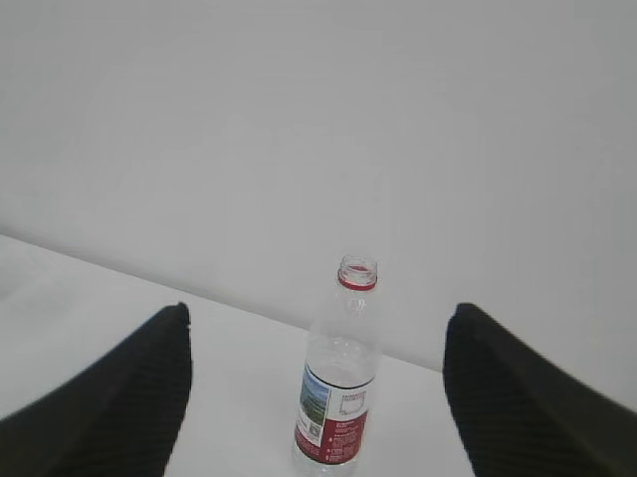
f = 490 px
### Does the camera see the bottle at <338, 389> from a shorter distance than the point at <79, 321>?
Yes

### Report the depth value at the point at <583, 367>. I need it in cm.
Maybe 55.3 centimetres.

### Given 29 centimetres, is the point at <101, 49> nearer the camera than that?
No

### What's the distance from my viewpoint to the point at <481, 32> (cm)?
Maybe 46.3 centimetres.

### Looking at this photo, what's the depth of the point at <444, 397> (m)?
Roughly 0.559 metres.

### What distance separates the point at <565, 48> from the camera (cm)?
About 44.7 centimetres from the camera.

